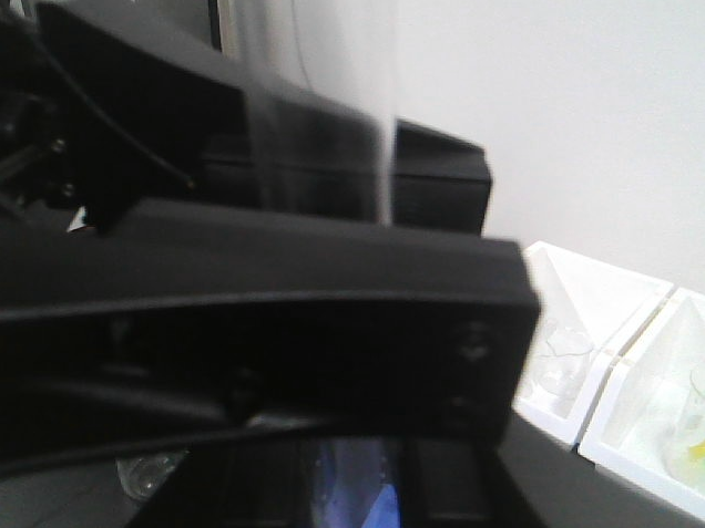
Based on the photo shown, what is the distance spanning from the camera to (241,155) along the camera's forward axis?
0.335ft

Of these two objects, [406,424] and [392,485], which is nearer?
[406,424]

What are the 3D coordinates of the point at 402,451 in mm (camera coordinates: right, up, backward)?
(8, -31, -91)

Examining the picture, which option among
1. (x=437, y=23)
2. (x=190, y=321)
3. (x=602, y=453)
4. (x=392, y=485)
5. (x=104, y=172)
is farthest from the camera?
(x=437, y=23)

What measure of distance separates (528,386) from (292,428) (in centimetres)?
55.7

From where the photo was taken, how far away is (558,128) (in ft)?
2.188

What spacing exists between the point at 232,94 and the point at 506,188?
68.6cm

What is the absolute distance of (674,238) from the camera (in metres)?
0.616

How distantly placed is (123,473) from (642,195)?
1.965 feet

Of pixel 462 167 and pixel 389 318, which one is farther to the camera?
pixel 462 167

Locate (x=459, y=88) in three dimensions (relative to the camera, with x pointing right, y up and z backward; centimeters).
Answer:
(14.6, 24.0, -74.3)

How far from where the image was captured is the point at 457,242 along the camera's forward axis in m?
0.066

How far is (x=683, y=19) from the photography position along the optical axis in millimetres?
545

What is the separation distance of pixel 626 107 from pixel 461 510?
0.637m

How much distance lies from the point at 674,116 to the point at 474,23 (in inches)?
10.53

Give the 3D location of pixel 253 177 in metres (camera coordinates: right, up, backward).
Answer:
(-0.018, 0.016, -0.102)

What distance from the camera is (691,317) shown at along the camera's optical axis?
0.599m

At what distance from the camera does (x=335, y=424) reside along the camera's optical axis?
6.2 cm

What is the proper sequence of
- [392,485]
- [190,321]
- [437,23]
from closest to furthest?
[190,321]
[392,485]
[437,23]

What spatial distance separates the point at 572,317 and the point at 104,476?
535 mm

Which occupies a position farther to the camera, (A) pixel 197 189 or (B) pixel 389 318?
(A) pixel 197 189

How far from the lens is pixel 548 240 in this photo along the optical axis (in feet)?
2.349

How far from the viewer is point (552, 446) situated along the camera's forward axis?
80mm
